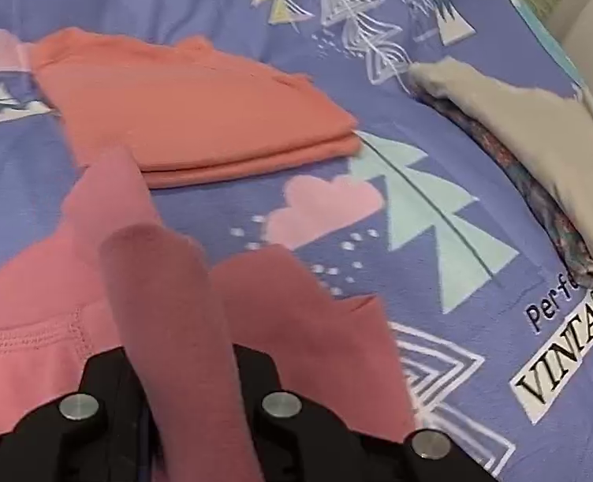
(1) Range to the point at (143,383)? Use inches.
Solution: Roughly 3.3 inches from the viewpoint.
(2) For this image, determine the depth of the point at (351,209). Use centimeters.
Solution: It's about 30.7 centimeters away.
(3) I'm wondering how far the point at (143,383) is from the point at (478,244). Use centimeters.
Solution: Around 27.9 centimeters, point to point.
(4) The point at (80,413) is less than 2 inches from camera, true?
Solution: no
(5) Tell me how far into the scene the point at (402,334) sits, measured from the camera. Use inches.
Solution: It's 10.4 inches away.
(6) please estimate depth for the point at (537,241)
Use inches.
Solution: About 13.3 inches.
